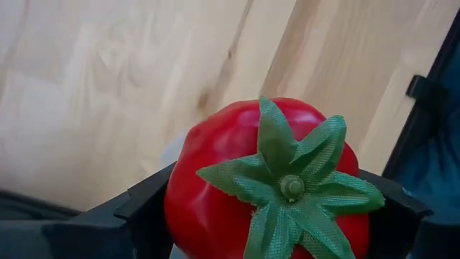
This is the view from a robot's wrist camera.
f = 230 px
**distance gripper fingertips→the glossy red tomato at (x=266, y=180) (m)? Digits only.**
0.044

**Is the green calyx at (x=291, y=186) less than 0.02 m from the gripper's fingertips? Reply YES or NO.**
NO

